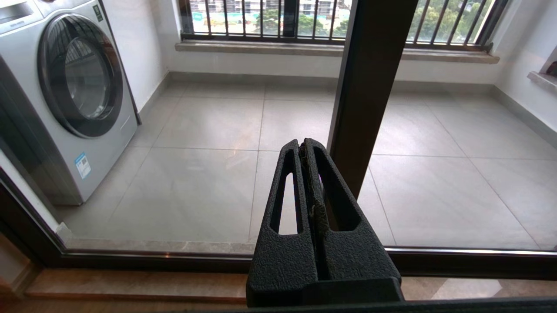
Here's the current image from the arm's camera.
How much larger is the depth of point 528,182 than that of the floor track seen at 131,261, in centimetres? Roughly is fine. 43
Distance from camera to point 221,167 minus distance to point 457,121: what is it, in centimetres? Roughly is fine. -38
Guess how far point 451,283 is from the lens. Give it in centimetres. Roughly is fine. 108
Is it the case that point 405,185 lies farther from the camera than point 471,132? Nope
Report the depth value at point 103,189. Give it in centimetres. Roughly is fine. 133
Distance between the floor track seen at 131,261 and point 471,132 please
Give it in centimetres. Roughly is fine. 200
